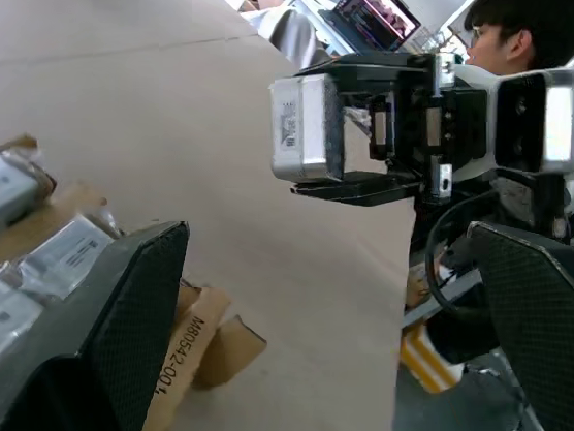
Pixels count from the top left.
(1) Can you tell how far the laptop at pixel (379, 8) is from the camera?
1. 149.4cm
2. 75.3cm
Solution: 1. 149.4cm
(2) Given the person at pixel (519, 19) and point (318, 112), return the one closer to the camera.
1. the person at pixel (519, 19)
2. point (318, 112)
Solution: 2. point (318, 112)
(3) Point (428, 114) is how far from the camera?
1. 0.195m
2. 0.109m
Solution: 1. 0.195m
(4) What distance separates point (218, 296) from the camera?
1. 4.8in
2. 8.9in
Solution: 2. 8.9in
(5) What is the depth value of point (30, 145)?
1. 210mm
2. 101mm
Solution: 1. 210mm
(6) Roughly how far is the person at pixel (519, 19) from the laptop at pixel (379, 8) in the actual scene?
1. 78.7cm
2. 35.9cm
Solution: 1. 78.7cm
